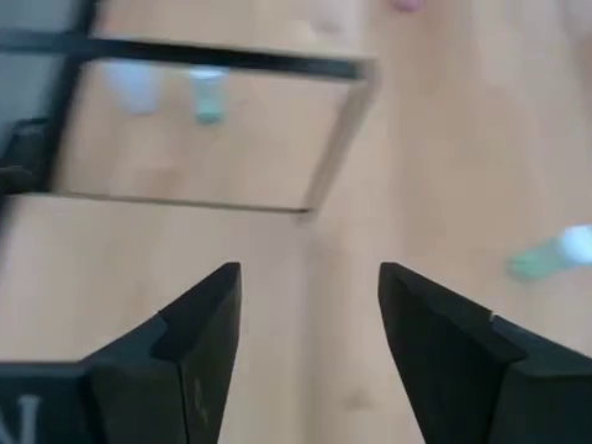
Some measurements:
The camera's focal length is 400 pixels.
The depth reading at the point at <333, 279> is 315 millimeters.
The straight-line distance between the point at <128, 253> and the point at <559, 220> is 357 millimeters.
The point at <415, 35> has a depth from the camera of 425 millimeters.
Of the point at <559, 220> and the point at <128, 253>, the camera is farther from the point at <559, 220>.
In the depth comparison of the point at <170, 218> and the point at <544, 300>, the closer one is the point at <170, 218>.
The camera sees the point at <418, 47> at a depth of 418 millimeters.
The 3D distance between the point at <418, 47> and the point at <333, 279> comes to 264 millimeters.
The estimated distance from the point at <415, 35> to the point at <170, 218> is 325 millimeters.
